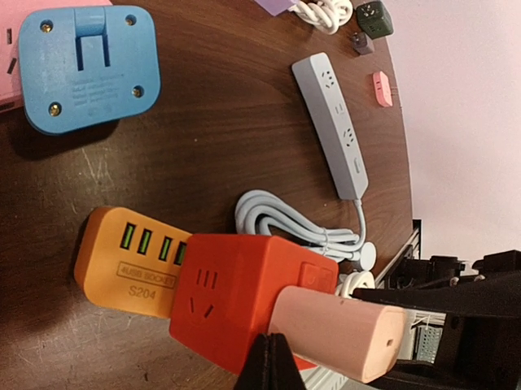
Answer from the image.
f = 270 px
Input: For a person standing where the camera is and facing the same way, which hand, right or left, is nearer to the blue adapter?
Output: left
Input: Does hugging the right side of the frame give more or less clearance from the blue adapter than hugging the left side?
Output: more
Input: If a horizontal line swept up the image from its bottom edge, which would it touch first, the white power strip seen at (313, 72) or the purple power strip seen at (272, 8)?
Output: the white power strip
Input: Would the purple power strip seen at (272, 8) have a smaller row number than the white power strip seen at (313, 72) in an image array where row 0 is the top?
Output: yes
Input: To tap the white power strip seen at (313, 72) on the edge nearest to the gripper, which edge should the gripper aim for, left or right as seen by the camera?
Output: left
